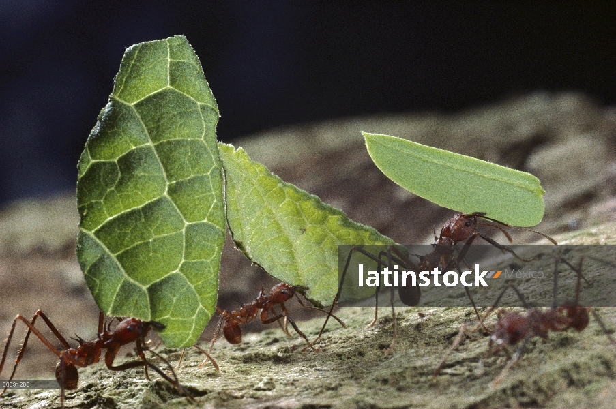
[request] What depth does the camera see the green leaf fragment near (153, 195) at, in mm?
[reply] Roughly 45 mm from the viewpoint.
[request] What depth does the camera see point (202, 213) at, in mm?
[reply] Roughly 45 mm from the viewpoint.
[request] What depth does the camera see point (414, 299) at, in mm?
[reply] Roughly 54 mm from the viewpoint.
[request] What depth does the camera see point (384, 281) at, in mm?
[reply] Roughly 54 mm from the viewpoint.
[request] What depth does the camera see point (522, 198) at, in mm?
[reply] Roughly 51 mm from the viewpoint.
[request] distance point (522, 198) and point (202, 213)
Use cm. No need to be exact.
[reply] Looks like 2 cm.
